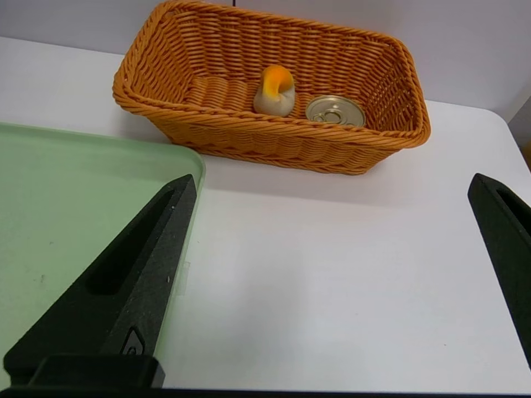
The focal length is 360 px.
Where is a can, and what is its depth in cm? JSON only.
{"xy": [334, 109], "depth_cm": 40.3}
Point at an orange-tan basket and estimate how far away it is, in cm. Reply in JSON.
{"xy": [204, 47], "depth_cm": 44.0}
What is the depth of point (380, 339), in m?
0.299
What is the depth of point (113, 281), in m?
0.089
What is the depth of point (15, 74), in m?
0.429
